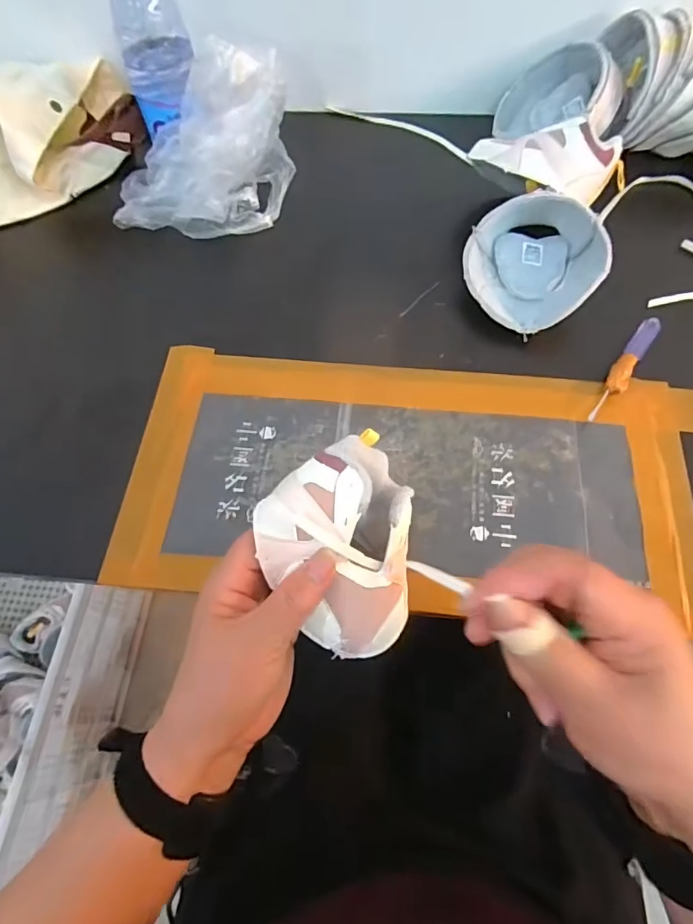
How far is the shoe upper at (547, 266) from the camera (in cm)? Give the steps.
Opposite edges: (485, 313), (590, 209)
Real span ≈ 13.3 cm
Span in the image = √((590 − 485)² + (313 − 209)²) = 148 px
Focal length ≈ 490 px
Depth = focal length × real span / span in the image = 490 × 13.3 / 148 = 44.0 cm
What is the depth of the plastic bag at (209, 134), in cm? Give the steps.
Opposite edges: (207, 38), (206, 240)
Real span ≈ 19.4 cm
Span in the image = √((207 − 206)² + (240 − 38)²) = 202 px
Depth = focal length × real span / span in the image = 490 × 19.4 / 202 = 47.1 cm
